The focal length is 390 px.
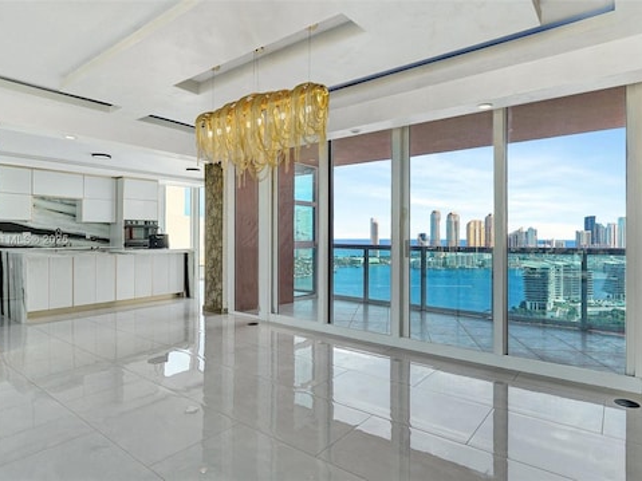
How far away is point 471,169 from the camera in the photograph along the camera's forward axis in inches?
153

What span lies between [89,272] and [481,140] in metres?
6.17

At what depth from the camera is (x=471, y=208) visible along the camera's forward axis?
3891mm

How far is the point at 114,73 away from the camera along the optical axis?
3220 mm

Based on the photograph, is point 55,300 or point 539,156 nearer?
point 539,156

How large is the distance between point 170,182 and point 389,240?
6.21 m

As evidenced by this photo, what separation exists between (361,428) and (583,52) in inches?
123

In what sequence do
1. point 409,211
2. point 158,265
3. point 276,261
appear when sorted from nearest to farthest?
point 409,211 < point 276,261 < point 158,265

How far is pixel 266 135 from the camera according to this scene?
9.13 ft

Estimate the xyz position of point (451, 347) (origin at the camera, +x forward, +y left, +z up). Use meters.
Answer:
(3.96, -1.32, -1.08)

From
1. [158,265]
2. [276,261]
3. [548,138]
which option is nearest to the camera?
[548,138]

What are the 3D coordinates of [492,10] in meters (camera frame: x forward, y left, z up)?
(2.30, -1.01, 1.36)

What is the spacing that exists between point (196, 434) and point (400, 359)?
2.16m

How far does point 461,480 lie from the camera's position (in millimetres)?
2015

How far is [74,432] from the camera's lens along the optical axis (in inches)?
98.2

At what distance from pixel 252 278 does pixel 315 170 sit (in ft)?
6.73

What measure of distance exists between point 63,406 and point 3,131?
155 inches

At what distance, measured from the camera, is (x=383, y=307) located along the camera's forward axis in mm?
4581

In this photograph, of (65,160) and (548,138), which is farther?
(65,160)

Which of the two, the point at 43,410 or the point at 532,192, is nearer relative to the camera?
the point at 43,410

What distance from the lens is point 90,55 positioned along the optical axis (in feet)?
10.2

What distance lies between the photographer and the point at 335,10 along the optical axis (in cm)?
224

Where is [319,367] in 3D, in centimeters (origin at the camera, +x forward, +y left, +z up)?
(374, 1, -121)
